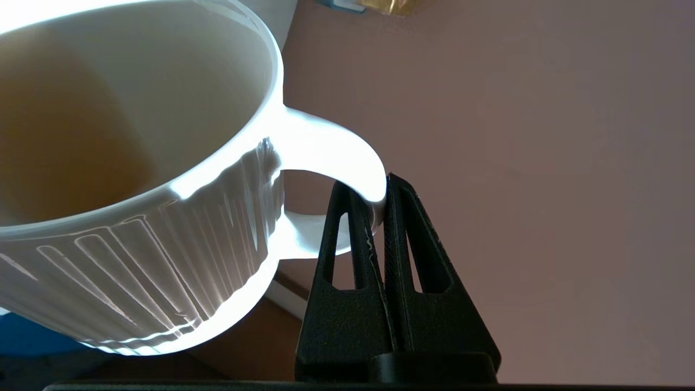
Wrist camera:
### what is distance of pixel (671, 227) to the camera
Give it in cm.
Approx. 42.0 centimetres.

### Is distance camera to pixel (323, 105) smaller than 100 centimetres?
Yep.

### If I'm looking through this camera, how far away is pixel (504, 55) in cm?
Approx. 41.7 centimetres.

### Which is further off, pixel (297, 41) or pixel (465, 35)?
Pixel (297, 41).

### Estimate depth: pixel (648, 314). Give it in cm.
Approx. 47.0 centimetres.

